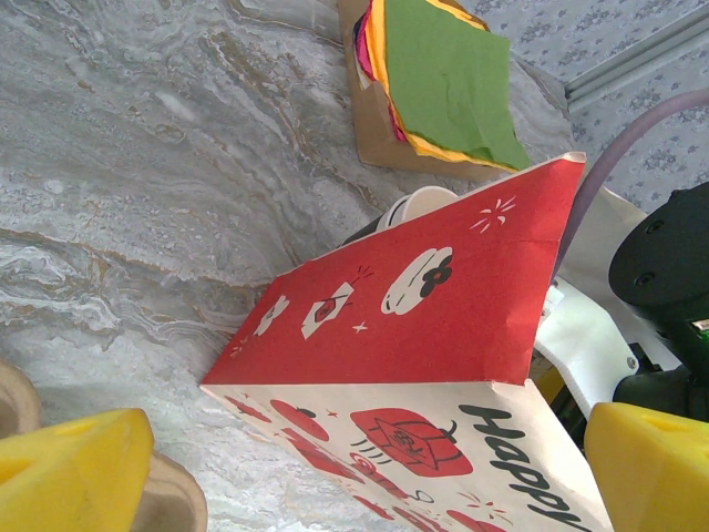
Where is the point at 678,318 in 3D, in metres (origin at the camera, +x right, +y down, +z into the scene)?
(0.093, 0.015, 0.125)

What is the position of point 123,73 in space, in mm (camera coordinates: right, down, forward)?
(-185, -151, 337)

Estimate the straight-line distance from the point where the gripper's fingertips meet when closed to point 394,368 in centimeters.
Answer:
5.7

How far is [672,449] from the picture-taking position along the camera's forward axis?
0.068 meters

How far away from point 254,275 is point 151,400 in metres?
0.121

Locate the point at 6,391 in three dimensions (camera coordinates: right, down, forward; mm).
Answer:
(-179, 63, 218)

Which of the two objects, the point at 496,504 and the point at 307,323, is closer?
the point at 496,504

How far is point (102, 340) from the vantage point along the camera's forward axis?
291 millimetres

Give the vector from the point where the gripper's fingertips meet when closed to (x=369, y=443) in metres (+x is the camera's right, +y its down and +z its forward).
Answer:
(0.003, 0.049, 0.113)

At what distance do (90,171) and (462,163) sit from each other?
36.5cm

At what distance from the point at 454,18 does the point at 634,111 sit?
0.461 metres

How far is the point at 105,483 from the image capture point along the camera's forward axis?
0.259ft

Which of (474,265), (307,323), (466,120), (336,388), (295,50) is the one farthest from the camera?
(466,120)

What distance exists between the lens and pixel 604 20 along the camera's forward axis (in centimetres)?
69.0

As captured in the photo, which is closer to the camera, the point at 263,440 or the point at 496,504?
the point at 496,504

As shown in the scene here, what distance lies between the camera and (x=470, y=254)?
156 mm

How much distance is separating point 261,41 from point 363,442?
38.4 centimetres

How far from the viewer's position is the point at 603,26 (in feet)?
2.298

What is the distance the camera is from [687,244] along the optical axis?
0.131 m

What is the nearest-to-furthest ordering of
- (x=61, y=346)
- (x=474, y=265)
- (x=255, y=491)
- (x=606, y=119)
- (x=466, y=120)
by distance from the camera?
1. (x=474, y=265)
2. (x=61, y=346)
3. (x=255, y=491)
4. (x=466, y=120)
5. (x=606, y=119)

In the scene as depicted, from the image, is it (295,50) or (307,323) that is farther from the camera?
(295,50)

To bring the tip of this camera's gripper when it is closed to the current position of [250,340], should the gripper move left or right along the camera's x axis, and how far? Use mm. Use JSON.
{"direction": "left", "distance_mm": 76}

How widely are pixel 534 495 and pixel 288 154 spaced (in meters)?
0.346

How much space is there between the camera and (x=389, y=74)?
0.439 m

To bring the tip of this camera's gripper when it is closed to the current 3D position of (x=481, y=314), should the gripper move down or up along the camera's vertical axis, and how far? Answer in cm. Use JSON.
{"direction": "up", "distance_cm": 2.1}

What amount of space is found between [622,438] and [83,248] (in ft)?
1.064

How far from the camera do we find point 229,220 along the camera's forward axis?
0.362 metres
